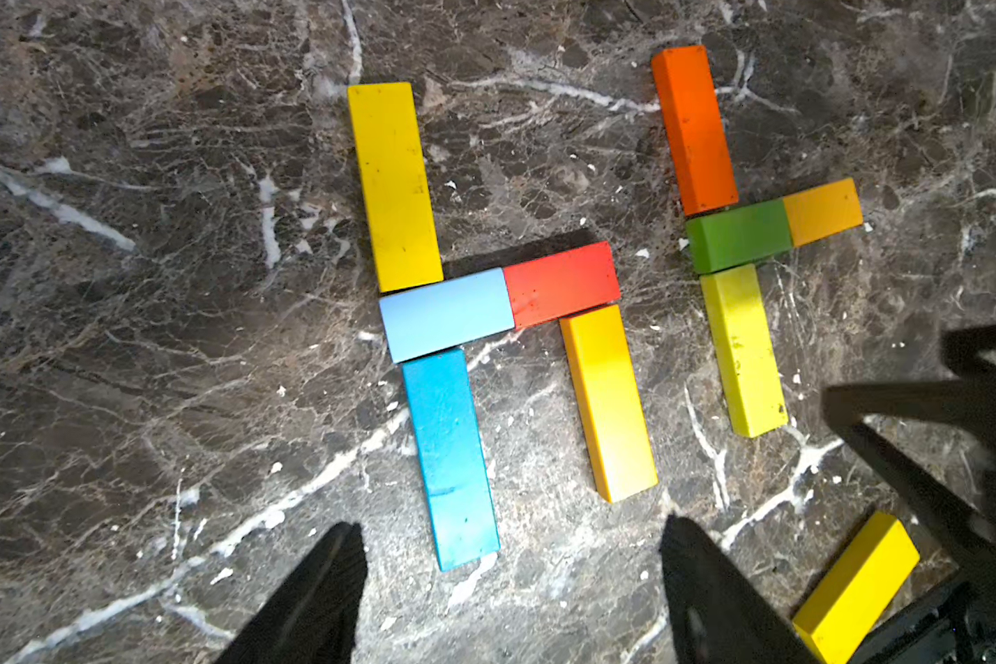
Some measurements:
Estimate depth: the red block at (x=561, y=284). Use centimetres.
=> 23.7
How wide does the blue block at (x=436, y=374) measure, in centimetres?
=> 2.8
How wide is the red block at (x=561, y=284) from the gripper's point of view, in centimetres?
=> 2.9
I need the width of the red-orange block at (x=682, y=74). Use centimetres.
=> 3.3
